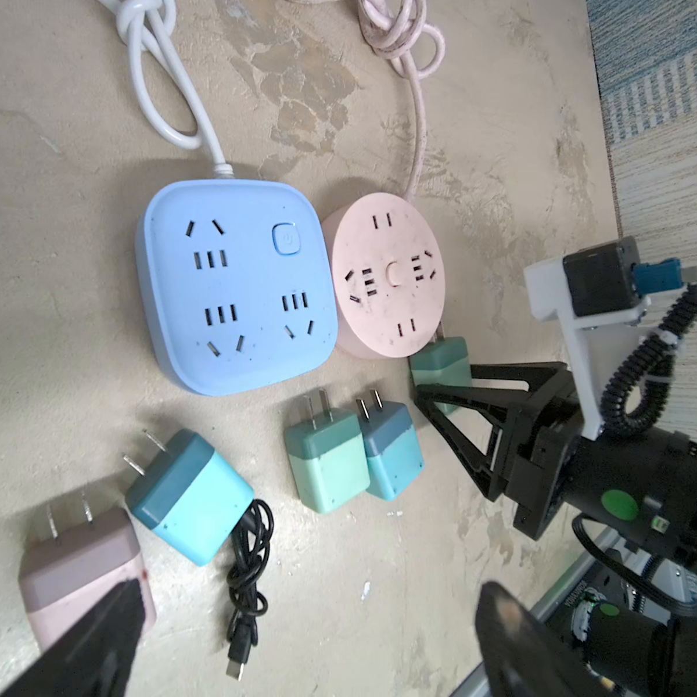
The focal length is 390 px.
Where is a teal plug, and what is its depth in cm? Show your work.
Position in the image: (326, 453)
Opposite edges: (289, 460), (362, 441)
Size in pixels = sqrt((362 - 289)**2 + (460 - 441)**2) = 75 px
Physical size ~ 4.4 cm
Distance = focal length * physical size / size in pixels = 390 * 4.4 / 75 = 22.9 cm
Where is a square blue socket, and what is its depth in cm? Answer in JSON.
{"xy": [229, 238], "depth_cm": 19.1}
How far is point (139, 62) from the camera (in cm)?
18.7
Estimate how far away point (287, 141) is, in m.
0.249
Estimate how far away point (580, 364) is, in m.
0.202
